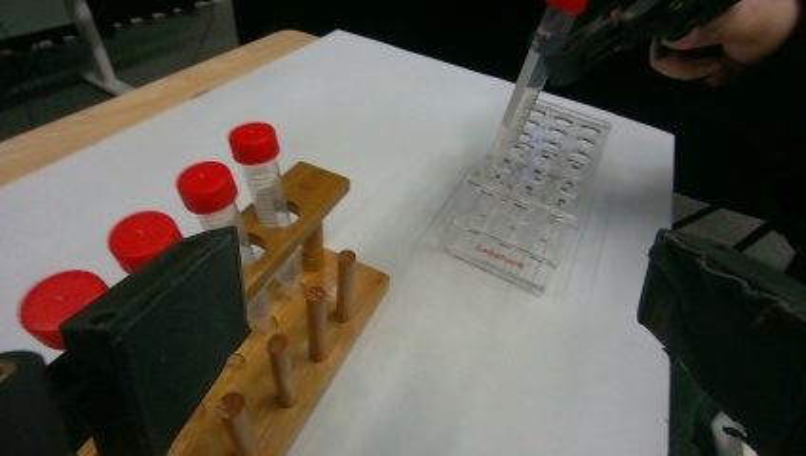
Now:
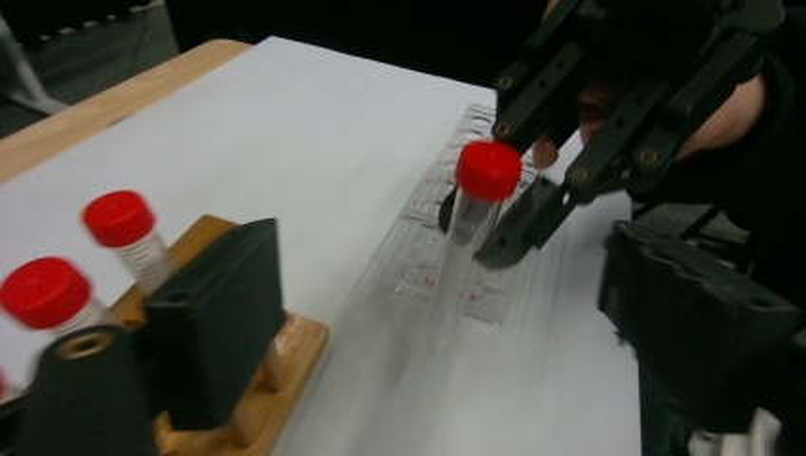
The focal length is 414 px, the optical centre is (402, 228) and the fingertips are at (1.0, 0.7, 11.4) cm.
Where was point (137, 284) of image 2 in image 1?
[253, 203]
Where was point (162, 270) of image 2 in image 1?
[278, 192]
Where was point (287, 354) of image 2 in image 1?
[354, 293]
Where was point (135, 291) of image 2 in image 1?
[251, 210]
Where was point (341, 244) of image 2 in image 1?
[401, 209]
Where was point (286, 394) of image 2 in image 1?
[352, 325]
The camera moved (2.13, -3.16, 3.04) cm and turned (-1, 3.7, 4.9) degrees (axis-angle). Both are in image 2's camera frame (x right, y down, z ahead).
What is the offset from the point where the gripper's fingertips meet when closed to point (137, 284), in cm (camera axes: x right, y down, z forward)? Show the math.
In image 1: (253, 203)
Lens distortion: small
Without the rotation = (253, 203) rotated by (1, -3.7, -4.9) degrees = (220, 209)
Parallax in x = 220 - 137 = 83 px
Pixels from centre = 220 - 402 = -182 px
Depth = (focal length · move right - pixels from centre · move ahead) / parallax = (414 · 2.13 - (-182) · 3.04) / 83 = (881.82 - (-553.28)) / 83 = 1435.1 / 83 = 17.3 cm
Right of the camera = (x - centre x) · depth / focal length = (137 - 402) · 17.3 / 414 = -11.1 cm
Down from the camera = (y - centre y) · depth / focal length = (284 - 228) · 17.3 / 414 = 2.3 cm
From the fingertips = (right, down, depth) - fingertips = (-11.1, 2.3, 17.3) - (1.0, 0.7, 11.4) = (-12.1, 1.6, 5.9) cm
If I closed now, would that point be between the fingertips? no
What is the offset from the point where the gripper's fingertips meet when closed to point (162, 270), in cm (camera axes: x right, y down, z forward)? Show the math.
In image 1: (278, 192)
Lens distortion: small
Without the rotation = (278, 192) rotated by (1, -3.7, -4.9) degrees = (245, 196)
Parallax in x = 245 - 162 = 83 px
Pixels from centre = 245 - 402 = -157 px
Depth = (focal length · move right - pixels from centre · move ahead) / parallax = (414 · 2.13 - (-157) · 3.04) / 83 = (881.82 - (-477.28)) / 83 = 1359.1 / 83 = 16.4 cm
Right of the camera = (x - centre x) · depth / focal length = (162 - 402) · 16.4 / 414 = -9.5 cm
Down from the camera = (y - centre y) · depth / focal length = (270 - 228) · 16.4 / 414 = 1.7 cm
From the fingertips = (right, down, depth) - fingertips = (-9.5, 1.7, 16.4) - (1.0, 0.7, 11.4) = (-10.5, 1.0, 5.0) cm
If I closed now, would that point be between the fingertips? no
